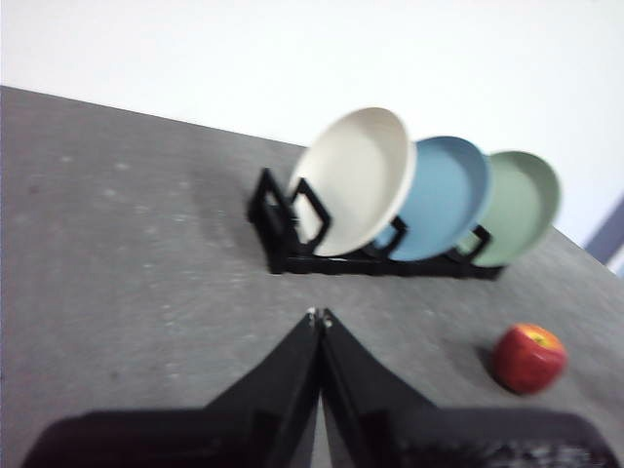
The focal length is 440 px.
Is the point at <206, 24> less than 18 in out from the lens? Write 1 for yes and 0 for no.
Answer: 0
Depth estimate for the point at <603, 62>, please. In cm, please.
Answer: Around 105.2 cm.
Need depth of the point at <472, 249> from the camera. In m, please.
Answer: I'd say 0.675 m.
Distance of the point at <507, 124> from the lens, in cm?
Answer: About 108.2 cm from the camera.
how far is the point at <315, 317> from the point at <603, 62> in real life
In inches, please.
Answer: Close to 48.2 in.
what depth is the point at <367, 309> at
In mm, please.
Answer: 529 mm.
